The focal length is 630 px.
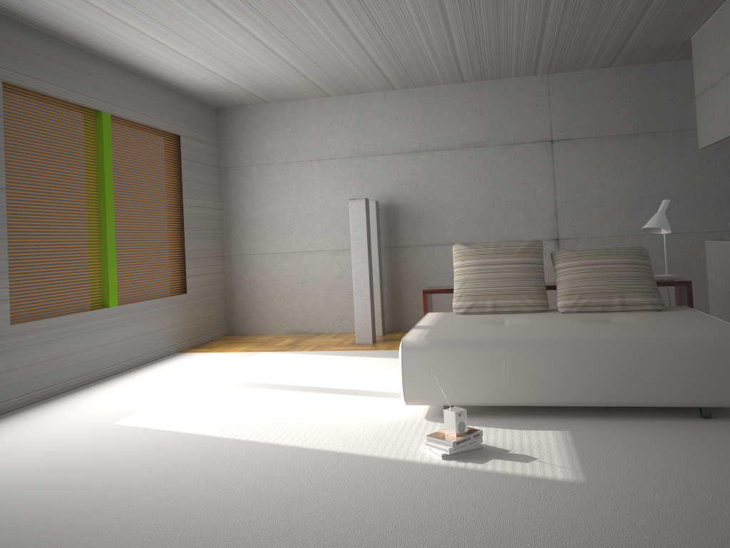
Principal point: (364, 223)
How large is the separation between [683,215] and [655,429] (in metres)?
4.52

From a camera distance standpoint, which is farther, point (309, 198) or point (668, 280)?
point (309, 198)

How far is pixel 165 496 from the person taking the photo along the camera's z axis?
9.95 ft

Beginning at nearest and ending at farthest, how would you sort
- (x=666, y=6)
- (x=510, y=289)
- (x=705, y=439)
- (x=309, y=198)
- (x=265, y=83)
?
(x=705, y=439) < (x=510, y=289) < (x=666, y=6) < (x=265, y=83) < (x=309, y=198)

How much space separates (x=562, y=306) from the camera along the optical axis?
5057 millimetres

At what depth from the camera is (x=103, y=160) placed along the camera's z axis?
6217 millimetres

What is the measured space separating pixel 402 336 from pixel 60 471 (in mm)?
4770

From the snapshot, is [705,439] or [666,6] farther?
[666,6]

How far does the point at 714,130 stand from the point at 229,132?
591cm

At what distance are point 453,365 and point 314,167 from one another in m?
4.88

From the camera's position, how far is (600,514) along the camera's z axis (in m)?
2.60

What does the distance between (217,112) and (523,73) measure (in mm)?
4144

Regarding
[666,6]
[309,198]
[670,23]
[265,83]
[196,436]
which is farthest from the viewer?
[309,198]

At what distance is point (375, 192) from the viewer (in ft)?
27.2

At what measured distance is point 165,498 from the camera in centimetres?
301

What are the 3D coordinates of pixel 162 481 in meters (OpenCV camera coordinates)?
(-1.04, 1.32, 3.23)

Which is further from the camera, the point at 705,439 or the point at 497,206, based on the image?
the point at 497,206

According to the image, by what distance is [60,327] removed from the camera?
5.48 meters

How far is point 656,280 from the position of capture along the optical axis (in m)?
5.40

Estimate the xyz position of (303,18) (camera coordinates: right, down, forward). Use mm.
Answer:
(-536, -1783, 5477)

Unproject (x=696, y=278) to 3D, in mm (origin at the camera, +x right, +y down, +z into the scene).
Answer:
(3905, 648, 7416)

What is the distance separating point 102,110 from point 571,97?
5379 mm

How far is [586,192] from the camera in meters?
7.70
